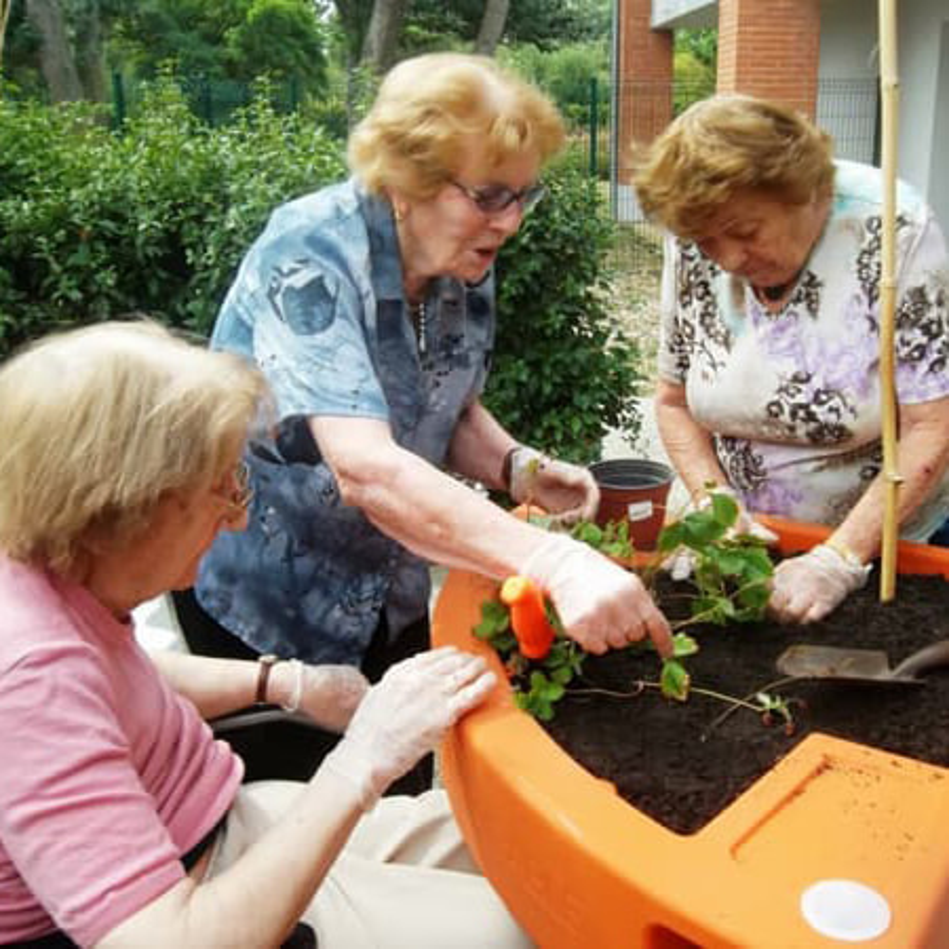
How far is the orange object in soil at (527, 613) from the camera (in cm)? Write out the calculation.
Opposite edges: (512, 576), (541, 659)
Real span ~ 11.5 cm
Span in the image = sqrt((541 - 512)**2 + (659 - 576)**2) = 88 px
Focal length ~ 1060 px
Distance from the camera = focal length * real span / span in the image = 1060 * 11.5 / 88 = 138.5 cm
